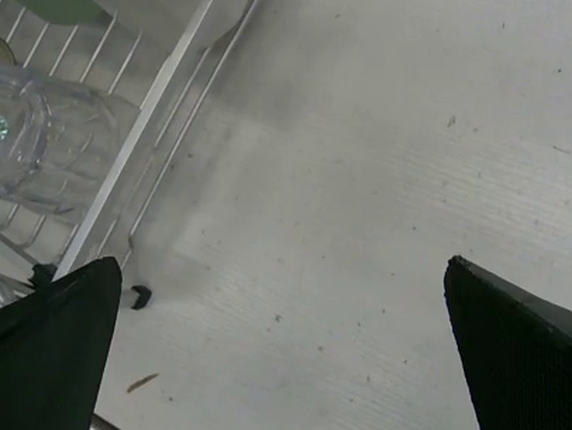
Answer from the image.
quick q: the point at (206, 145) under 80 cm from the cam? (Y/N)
Y
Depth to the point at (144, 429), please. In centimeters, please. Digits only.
37.0
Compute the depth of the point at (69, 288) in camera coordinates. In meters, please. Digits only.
0.118
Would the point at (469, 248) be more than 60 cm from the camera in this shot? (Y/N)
N
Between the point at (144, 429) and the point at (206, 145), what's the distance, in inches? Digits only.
7.6
